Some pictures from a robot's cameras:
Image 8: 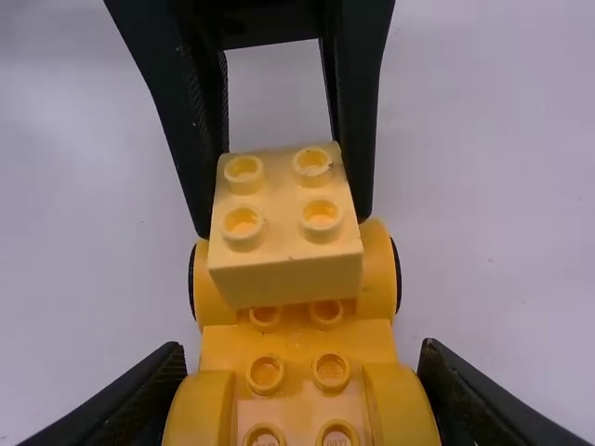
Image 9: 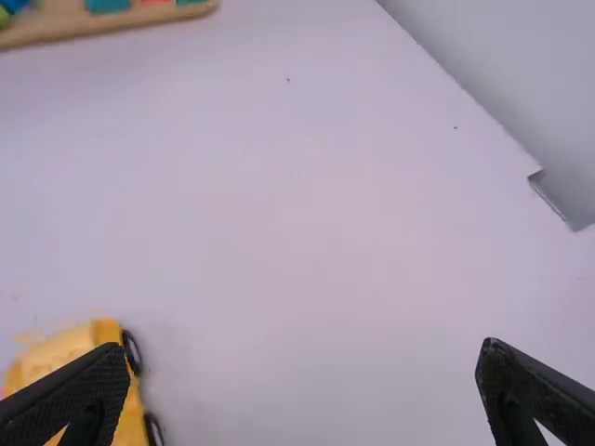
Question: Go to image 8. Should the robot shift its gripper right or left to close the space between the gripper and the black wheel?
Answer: right

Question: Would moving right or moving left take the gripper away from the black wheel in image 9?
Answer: right

